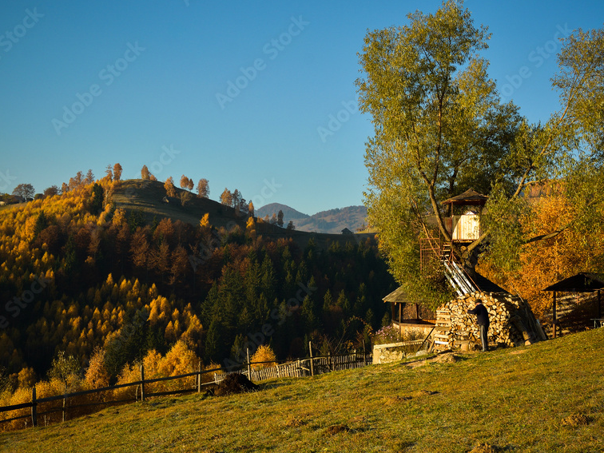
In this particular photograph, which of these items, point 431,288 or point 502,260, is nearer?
point 502,260

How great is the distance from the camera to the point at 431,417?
9.25 metres

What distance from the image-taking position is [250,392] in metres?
16.5

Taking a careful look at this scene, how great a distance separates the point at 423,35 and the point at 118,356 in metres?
73.4

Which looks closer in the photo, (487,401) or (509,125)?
(487,401)

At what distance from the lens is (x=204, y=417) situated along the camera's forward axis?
12.6 metres

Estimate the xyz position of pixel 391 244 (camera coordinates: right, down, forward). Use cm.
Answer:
(445, 87, 2290)

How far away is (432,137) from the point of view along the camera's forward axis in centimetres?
2153

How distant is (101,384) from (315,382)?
62742 millimetres

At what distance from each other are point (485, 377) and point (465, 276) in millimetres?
9184

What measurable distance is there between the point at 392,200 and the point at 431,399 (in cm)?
1224

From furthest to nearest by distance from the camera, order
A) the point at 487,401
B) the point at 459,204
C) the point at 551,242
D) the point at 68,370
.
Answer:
the point at 68,370
the point at 551,242
the point at 459,204
the point at 487,401

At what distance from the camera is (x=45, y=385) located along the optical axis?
6276cm

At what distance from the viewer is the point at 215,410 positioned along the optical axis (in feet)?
44.9

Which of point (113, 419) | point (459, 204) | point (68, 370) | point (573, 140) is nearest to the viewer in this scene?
point (113, 419)

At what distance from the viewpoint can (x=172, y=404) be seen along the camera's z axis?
54.6 feet

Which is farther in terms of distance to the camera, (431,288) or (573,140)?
(431,288)

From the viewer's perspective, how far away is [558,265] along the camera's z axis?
92.8 ft

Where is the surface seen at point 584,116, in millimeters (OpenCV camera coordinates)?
(11827, -4617, 19089)

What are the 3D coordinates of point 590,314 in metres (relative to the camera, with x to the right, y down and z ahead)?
(17.06, 5.18, 27.02)

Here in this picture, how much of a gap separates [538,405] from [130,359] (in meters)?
80.8

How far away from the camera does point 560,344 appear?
595 inches

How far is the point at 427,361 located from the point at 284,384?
17.9 feet
